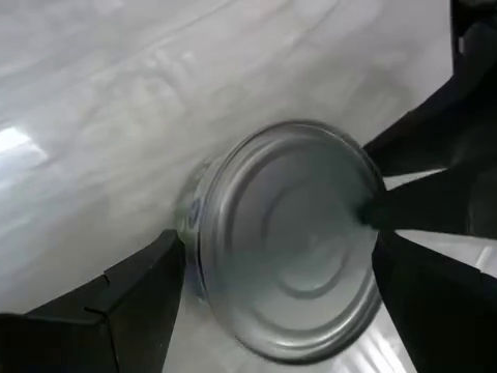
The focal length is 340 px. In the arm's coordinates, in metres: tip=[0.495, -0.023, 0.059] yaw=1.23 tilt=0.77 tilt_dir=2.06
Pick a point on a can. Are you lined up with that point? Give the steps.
Can: pixel (285, 238)
Where the gripper would land if lowered vertically: (272, 248)
Gap right in the picture ≈ 0.005 m
Gap up in the picture ≈ 0.003 m
Picture right, in the arm's axes = (cos(yaw), sin(yaw)) = (cos(1.23), sin(1.23)) = (0.334, 0.942)
Picture up, in the arm's axes = (-sin(yaw), cos(yaw)) = (-0.942, 0.334)
Move = gap right × picture right + gap up × picture up = 0.005 × (0.334, 0.942) + 0.003 × (-0.942, 0.334) = (-0.001, 0.006) m
Goal = tip + move = (0.495, -0.023) + (-0.001, 0.006) = (0.494, -0.017) m
Distance to move = √((-0.001)² + 0.006²) = 0.006 m
Lined up (within 0.02 m)? 0.006 < 0.02, so yes
